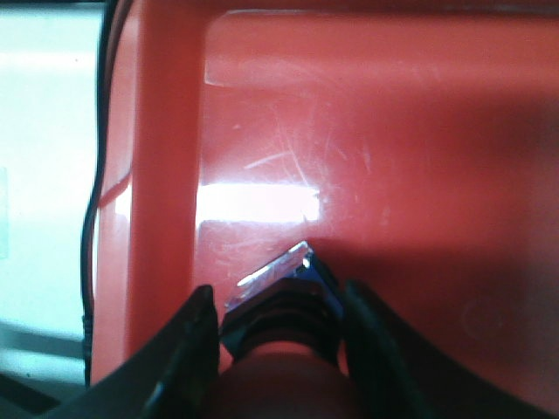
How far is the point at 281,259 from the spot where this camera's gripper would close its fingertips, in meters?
0.051

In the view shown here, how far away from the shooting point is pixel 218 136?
0.174m

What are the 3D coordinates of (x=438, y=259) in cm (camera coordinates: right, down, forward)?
(6.0, 2.3, 16.1)

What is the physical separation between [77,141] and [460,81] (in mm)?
157

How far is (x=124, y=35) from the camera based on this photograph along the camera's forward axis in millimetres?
149

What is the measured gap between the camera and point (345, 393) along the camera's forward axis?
3.13 inches

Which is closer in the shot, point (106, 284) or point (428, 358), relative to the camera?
point (428, 358)

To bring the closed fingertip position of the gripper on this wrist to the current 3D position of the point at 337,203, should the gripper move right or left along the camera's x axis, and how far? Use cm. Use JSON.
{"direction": "right", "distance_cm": 2.1}

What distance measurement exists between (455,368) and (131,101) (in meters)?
0.127

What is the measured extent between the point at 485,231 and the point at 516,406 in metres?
0.107

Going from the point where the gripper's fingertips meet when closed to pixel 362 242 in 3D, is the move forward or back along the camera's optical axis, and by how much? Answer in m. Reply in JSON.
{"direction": "forward", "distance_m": 0.050}

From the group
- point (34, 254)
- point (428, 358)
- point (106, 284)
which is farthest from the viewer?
point (34, 254)

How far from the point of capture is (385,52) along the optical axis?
0.161 meters

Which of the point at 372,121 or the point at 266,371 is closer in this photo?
the point at 266,371

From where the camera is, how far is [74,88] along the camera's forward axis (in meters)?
0.188

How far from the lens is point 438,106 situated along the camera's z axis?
0.520 ft

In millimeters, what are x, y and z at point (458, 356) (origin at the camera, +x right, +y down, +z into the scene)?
(67, 58, 161)

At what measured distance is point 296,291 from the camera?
12.4cm

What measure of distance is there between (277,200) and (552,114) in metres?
0.102

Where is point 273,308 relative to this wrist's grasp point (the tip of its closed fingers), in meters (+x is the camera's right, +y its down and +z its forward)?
(-0.004, -0.002, 0.000)

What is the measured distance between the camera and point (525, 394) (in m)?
0.157

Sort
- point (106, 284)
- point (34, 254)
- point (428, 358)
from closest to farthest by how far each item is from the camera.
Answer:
point (428, 358), point (106, 284), point (34, 254)

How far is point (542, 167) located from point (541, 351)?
0.217ft

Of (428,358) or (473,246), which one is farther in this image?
(473,246)

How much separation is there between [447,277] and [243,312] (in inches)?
3.29

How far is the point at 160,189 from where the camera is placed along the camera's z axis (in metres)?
0.161

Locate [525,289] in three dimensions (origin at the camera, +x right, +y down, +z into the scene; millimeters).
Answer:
(89, 32, 156)
